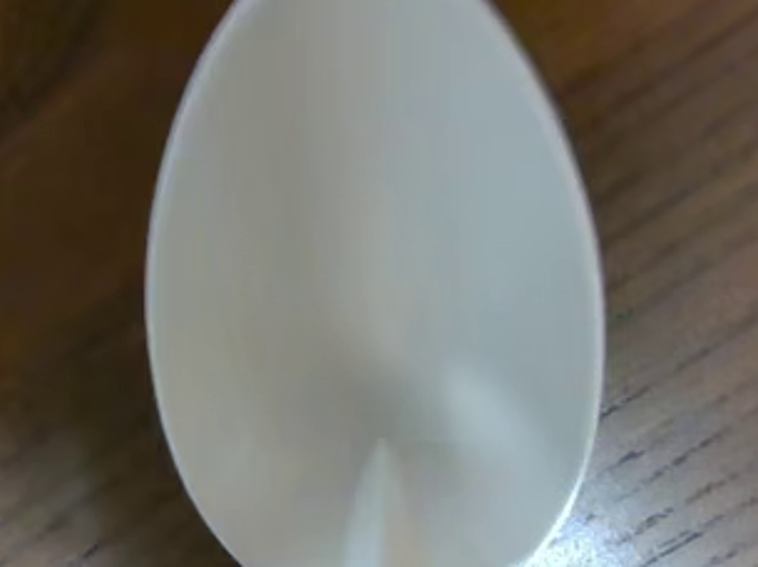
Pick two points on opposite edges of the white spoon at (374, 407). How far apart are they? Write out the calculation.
True span ≈ 4.1 cm
Edge pixels: (160, 407), (595, 407)
Span in pixels = 595 − 160 = 435 px
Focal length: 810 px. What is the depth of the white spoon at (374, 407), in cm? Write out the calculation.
Depth = focal length × true span ÷ span in pixels = 810 × 4.1 ÷ 435 = 7.6 cm
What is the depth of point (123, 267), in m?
0.074
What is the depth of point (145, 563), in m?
0.089
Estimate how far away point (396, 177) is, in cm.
6.7
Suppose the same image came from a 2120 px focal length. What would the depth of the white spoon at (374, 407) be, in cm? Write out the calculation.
Depth = focal length × true span ÷ span in pixels = 2120 × 4.1 ÷ 435 = 20.0 cm
